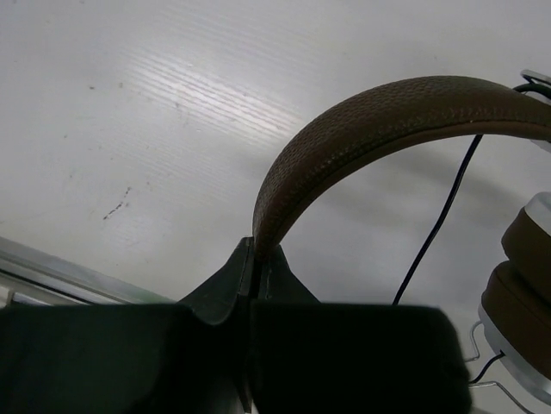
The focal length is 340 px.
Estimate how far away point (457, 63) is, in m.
0.279
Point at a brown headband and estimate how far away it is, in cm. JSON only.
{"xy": [389, 118], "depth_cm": 9.7}
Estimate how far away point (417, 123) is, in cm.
9.4
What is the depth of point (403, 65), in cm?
28.0
